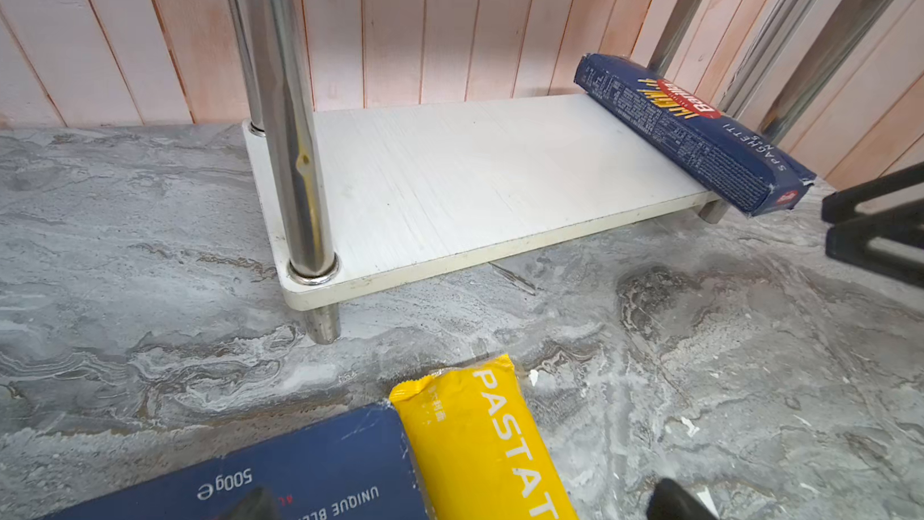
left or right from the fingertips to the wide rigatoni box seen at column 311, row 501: Left
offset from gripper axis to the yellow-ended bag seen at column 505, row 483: Right 0.025 meters and down 0.095 meters
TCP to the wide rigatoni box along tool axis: 0.037 meters
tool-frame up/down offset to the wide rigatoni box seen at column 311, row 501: Down 0.050 meters
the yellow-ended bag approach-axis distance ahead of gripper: 0.078 meters
